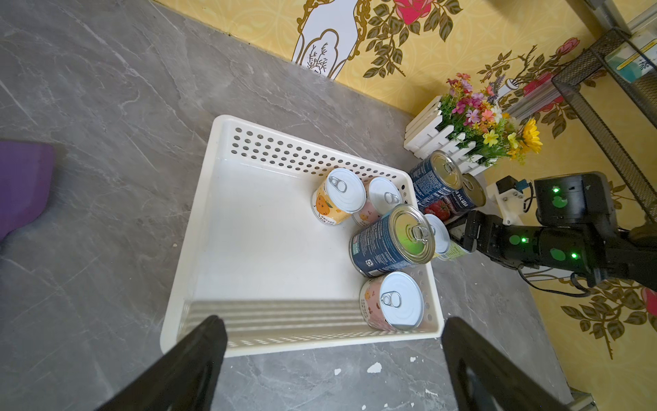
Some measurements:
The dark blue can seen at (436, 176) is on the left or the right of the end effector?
Right.
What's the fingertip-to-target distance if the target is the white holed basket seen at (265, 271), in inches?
That's about 9.9 inches.
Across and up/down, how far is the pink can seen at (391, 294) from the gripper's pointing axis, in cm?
Go 8.8 centimeters right and 17.6 centimeters down.
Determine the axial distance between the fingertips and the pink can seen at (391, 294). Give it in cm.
The pink can seen at (391, 294): 17.4 centimeters.
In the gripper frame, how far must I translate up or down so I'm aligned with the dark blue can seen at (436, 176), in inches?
Go 2.8 inches down.
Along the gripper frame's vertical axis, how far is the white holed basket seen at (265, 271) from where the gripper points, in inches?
You'd move 5.7 inches down.
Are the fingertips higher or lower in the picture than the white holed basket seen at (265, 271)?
The fingertips are lower in the picture.
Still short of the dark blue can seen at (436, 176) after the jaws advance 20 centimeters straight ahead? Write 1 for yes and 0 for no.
1
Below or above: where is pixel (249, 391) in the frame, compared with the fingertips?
In the frame, pixel (249, 391) is below the fingertips.
